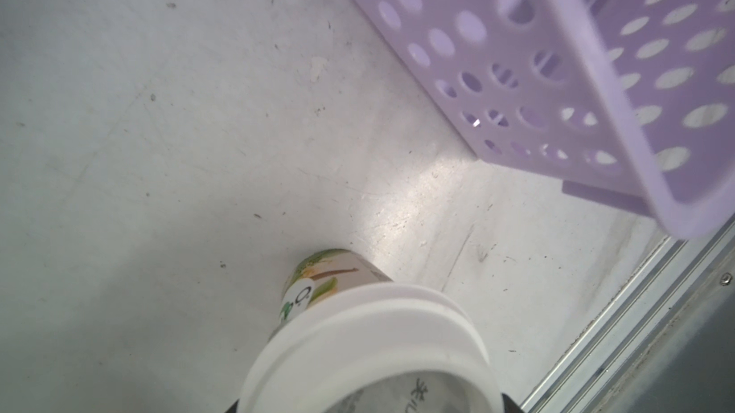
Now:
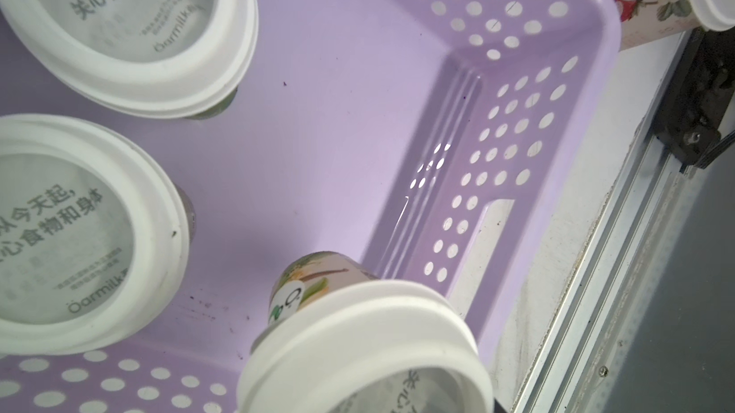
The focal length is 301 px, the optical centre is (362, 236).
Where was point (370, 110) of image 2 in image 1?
out of view
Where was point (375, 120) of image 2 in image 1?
out of view
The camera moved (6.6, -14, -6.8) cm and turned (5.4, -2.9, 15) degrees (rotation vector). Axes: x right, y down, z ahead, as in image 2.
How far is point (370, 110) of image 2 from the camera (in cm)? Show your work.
Match in image 1: out of view, so can't triangulate
Depth ≈ 18.8 cm
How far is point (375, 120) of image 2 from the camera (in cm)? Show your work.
Match in image 1: out of view, so can't triangulate
Depth ≈ 19.0 cm
